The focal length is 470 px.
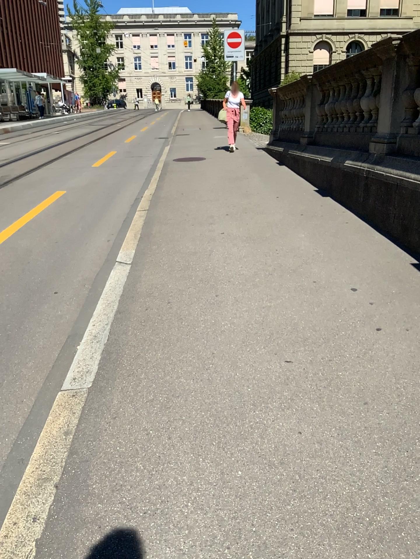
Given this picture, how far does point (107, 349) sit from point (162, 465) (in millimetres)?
1020

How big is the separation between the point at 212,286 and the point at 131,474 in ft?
5.85

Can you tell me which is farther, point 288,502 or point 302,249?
point 302,249

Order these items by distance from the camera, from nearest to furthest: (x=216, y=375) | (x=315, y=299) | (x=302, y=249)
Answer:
(x=216, y=375)
(x=315, y=299)
(x=302, y=249)

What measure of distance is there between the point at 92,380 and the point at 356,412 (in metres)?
1.28

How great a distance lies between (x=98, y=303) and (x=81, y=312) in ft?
0.45

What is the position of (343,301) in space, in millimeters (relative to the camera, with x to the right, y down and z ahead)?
(868, 154, 3057)

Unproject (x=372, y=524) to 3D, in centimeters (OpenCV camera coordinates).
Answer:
(52, 79, 150)

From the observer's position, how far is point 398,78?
14.9 ft

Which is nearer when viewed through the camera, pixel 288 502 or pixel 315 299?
pixel 288 502

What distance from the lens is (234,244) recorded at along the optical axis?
13.7 ft

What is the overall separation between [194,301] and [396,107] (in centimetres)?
303

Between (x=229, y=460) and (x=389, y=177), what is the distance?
3.31m

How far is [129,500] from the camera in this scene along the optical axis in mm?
1640

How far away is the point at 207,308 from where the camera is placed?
10.0ft

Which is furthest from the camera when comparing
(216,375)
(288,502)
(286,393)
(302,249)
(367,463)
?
(302,249)

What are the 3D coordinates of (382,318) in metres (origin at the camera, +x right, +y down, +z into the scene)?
(1.04, 0.25, 2.81)

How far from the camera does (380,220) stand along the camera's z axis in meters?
4.36

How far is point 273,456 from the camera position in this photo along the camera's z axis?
70.6 inches

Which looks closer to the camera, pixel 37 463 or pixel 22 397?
pixel 37 463

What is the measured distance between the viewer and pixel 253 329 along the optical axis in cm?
275

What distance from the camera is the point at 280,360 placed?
2.43m

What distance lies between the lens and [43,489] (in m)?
1.73
